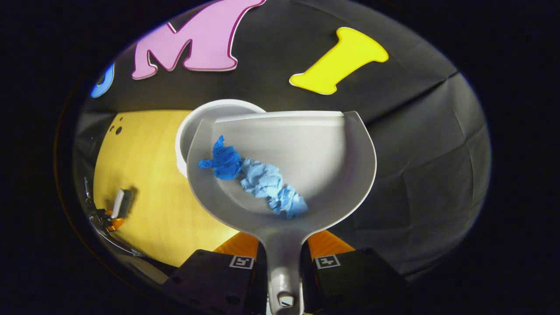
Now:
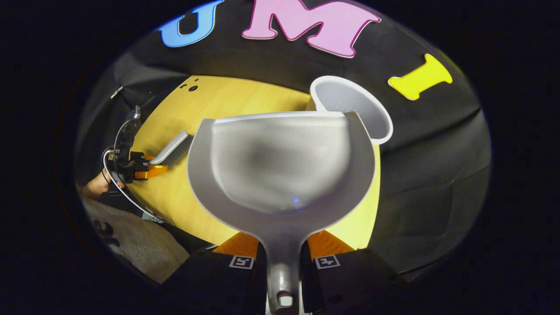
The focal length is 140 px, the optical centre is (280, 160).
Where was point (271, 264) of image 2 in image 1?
on the gripper
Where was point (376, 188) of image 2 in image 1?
hidden
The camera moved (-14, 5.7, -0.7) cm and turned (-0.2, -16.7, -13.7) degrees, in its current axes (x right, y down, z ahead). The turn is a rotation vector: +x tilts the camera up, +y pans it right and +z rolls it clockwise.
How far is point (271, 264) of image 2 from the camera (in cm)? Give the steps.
In image 1: it moves with the camera, so can't triangulate
Depth by eye ≈ 7.3 cm
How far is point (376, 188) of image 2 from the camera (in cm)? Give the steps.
In image 1: hidden, so can't triangulate
Depth by eye ≈ 34.8 cm
